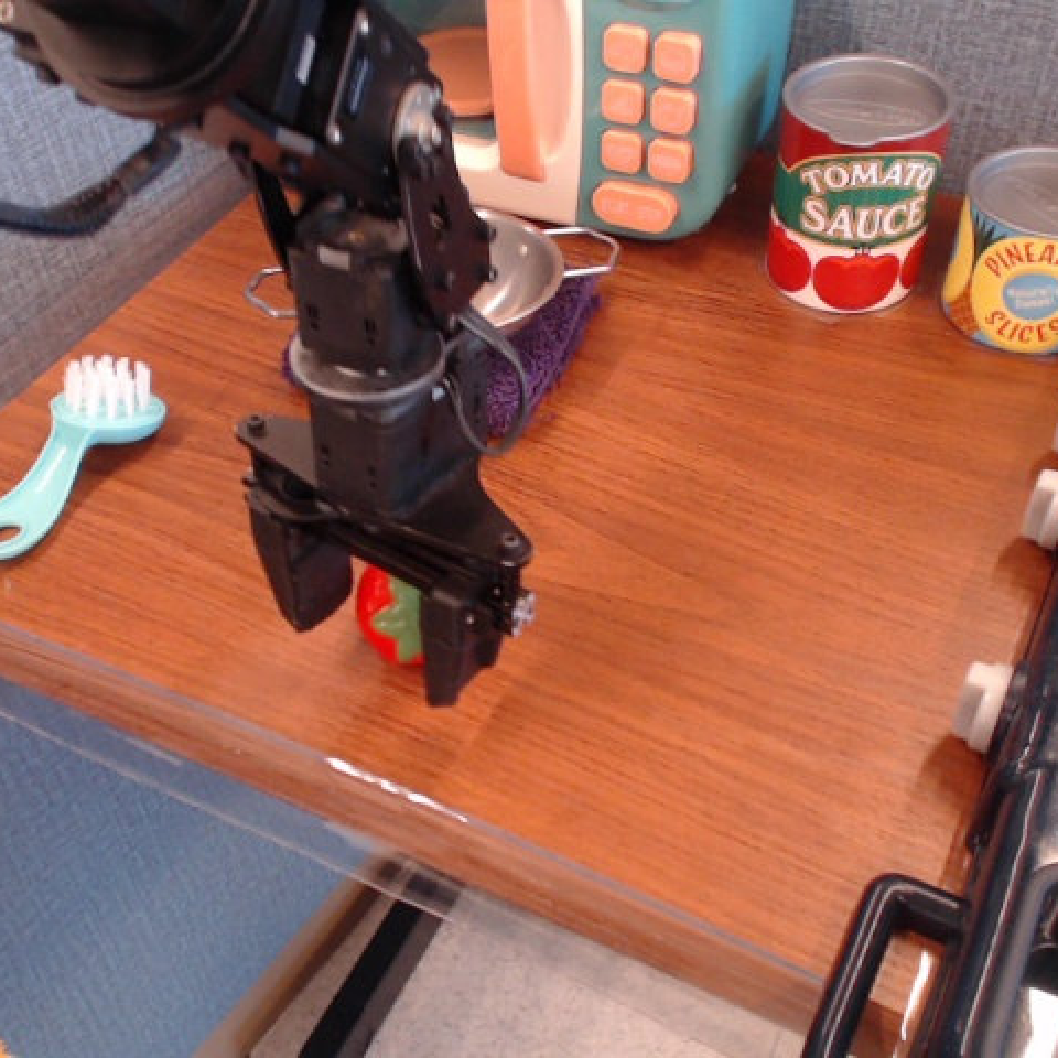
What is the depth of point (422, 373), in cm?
33.6
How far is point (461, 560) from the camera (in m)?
0.37
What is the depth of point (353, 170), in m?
0.28
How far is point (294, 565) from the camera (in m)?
0.40
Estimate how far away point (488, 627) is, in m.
0.38
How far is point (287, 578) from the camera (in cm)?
40.4
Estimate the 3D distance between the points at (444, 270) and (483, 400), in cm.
6.0
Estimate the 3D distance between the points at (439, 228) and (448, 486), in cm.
7.5
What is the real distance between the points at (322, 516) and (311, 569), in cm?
2.7
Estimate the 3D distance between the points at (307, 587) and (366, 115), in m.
0.18
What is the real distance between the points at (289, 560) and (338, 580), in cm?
2.9
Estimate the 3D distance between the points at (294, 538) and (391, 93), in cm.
15.6
